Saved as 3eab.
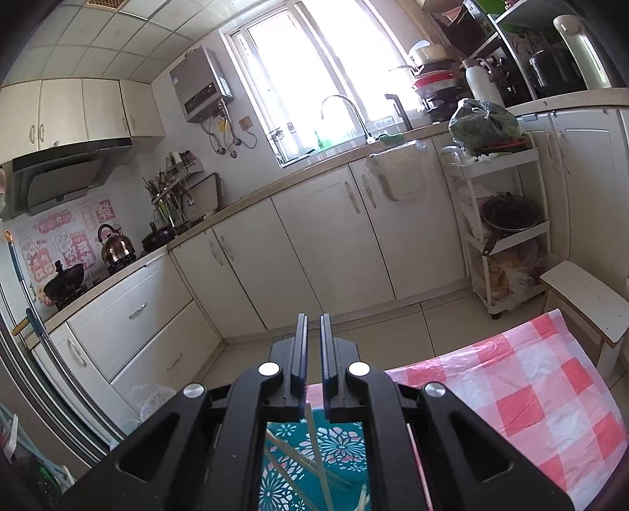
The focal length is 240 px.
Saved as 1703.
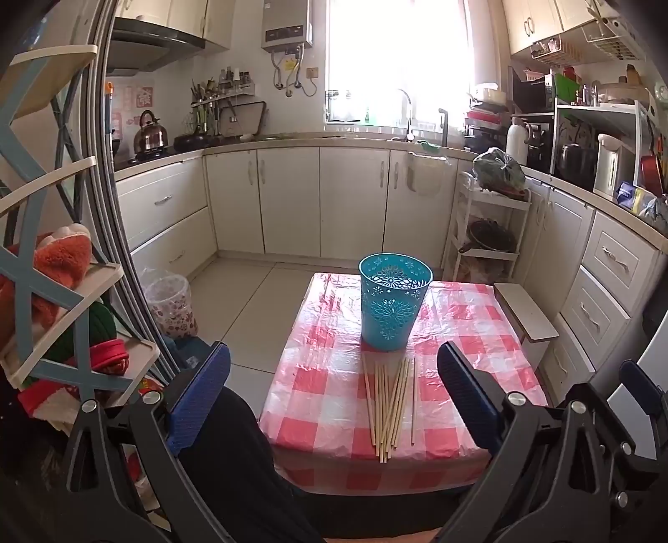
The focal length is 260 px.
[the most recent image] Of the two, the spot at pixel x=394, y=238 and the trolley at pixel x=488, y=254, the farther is the spot at pixel x=394, y=238.
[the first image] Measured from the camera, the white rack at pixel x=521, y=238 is 63 cm away.
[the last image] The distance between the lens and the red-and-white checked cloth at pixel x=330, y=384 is 42 cm.
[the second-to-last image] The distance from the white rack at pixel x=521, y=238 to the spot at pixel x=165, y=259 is 173 cm.
